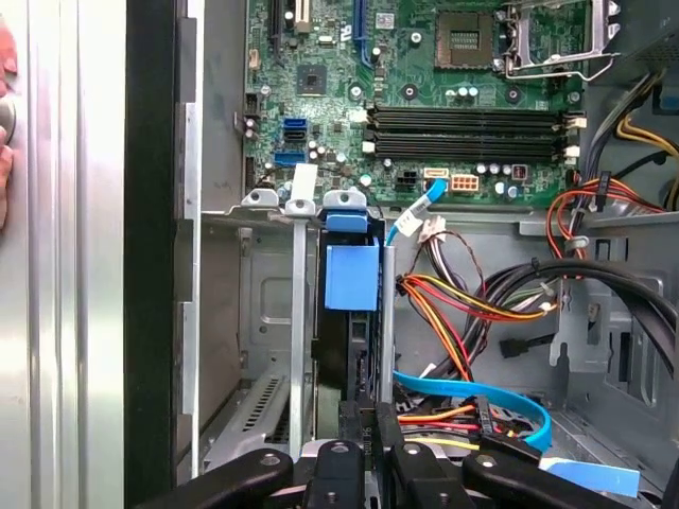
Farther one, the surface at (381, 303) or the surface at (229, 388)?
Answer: the surface at (229, 388)
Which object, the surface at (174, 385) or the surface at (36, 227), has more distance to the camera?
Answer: the surface at (36, 227)
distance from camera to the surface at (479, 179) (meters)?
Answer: 0.308 m
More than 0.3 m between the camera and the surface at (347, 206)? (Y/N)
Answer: N
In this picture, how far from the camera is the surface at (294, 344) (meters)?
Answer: 0.178 m
